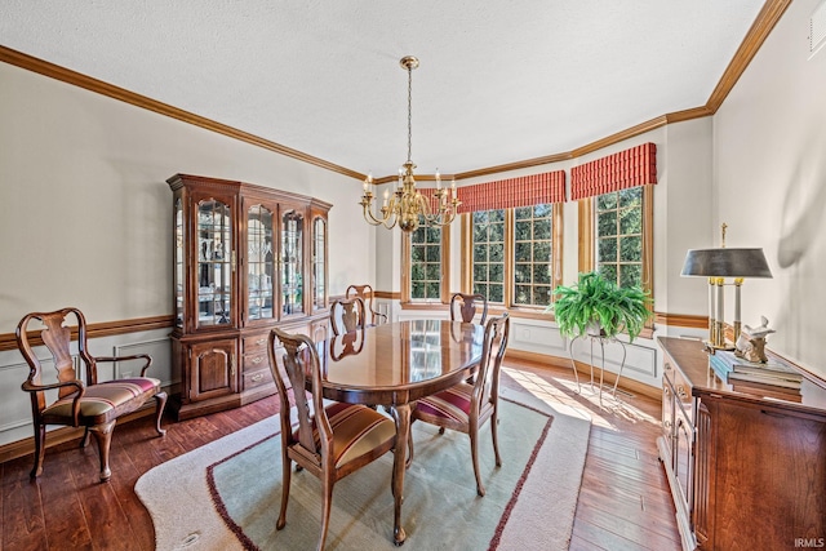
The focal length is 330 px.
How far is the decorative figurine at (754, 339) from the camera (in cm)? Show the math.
Edges: (763, 315), (751, 362)
Actual size ≈ 21.6 cm
Apparent size = √((763 - 751)² + (362 - 315)²) = 49 px
Distance = focal length × actual size / apparent size = 330 × 21.6 / 49 = 145.5 cm
